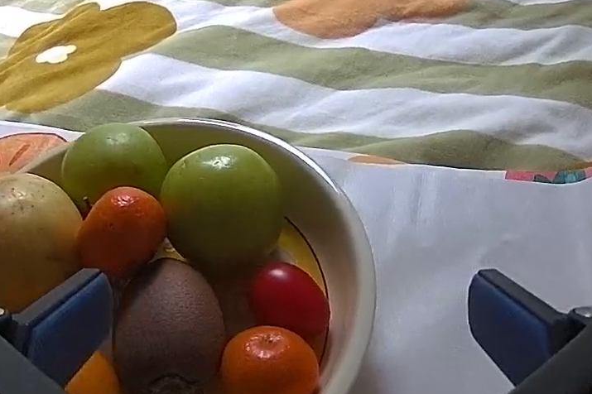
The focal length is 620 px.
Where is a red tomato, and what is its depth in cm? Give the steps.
Position in the image: (290, 295)
Edge pixels: (249, 283), (329, 314)
Size in pixels = sqrt((329 - 249)^2 + (314 - 283)^2) = 86 px
True size ≈ 3.4 cm
Depth = focal length * true size / size in pixels = 620 * 3.4 / 86 = 24.5 cm
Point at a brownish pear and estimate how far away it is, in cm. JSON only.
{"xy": [4, 240], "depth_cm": 21.9}
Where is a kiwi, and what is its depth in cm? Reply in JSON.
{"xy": [167, 327], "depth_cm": 21.3}
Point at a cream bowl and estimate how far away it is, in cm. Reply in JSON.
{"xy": [356, 236], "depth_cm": 24.9}
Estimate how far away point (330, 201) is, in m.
0.266
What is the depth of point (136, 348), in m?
0.210
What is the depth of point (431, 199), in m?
0.302
